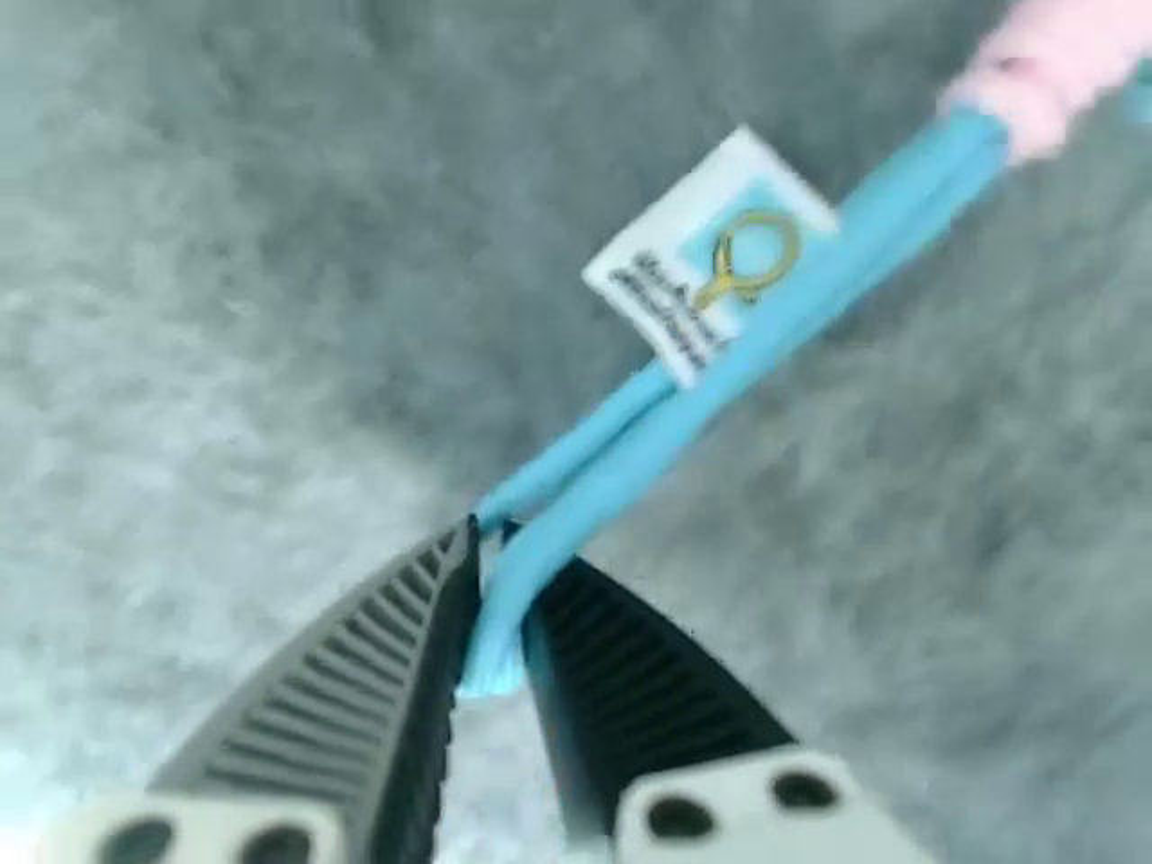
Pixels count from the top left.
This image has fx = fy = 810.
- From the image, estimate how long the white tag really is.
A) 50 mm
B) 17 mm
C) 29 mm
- C
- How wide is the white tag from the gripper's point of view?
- 19 mm
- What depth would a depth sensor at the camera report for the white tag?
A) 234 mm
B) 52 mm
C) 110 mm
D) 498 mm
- C
